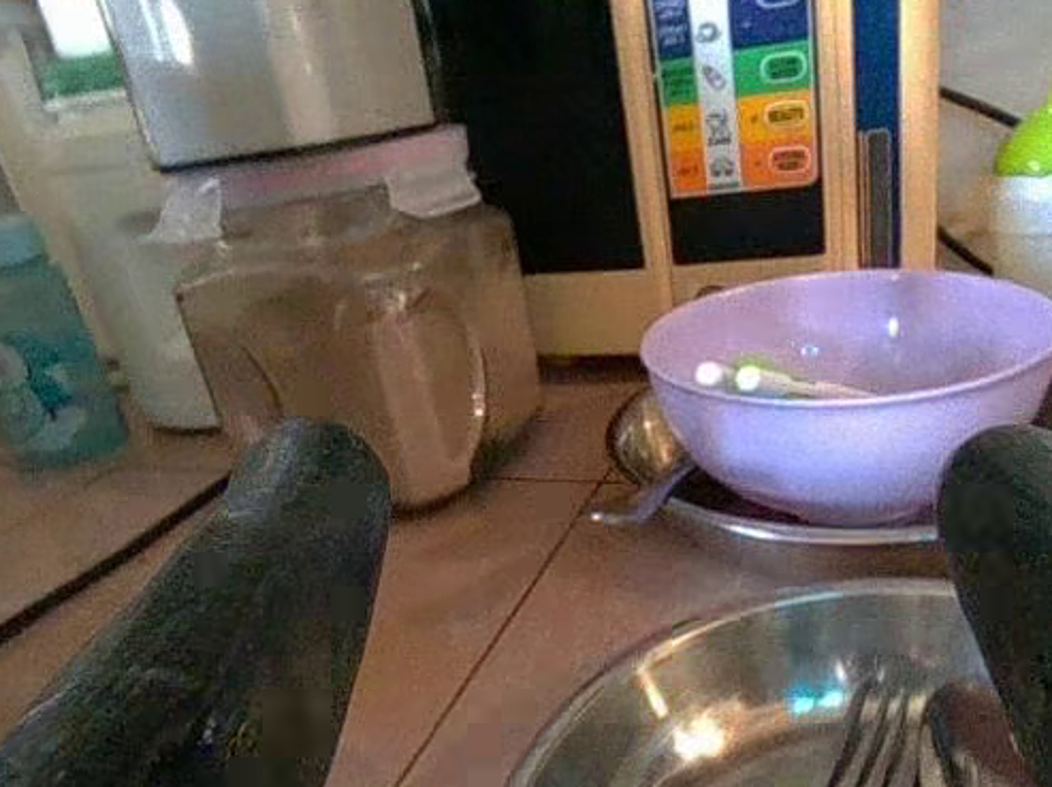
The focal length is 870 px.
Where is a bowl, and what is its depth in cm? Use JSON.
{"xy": [952, 352], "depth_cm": 31.7}
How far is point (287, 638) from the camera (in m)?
0.07
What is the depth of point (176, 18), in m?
0.28
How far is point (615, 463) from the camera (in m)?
0.30
